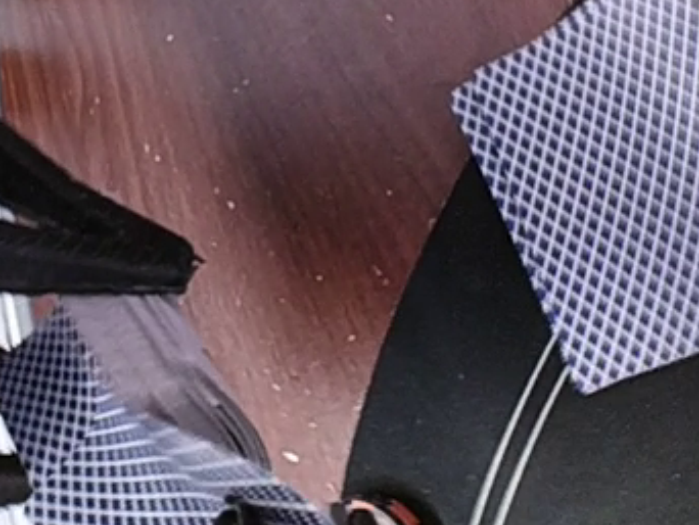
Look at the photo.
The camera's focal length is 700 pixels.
Operator: how far apart the deck at (x=113, y=499) and the surface at (x=585, y=107)
(Unit: centimetres)
Robot: around 13.6 centimeters
Operator: How far does the surface at (x=360, y=127) sit from the surface at (x=309, y=352), in centimetres?
Robot: around 7.2 centimeters
Operator: How far is the surface at (x=215, y=13) beyond the surface at (x=520, y=497) as seen from the camera, in centimetres?
Robot: around 8.9 centimeters
Operator: So how far away from us is the deck at (x=113, y=499) in this picture, in centimetres?
Robot: around 12.3 centimeters
Operator: Quick one: depth of the surface at (x=360, y=127), in centimetres?
Robot: around 20.9 centimeters
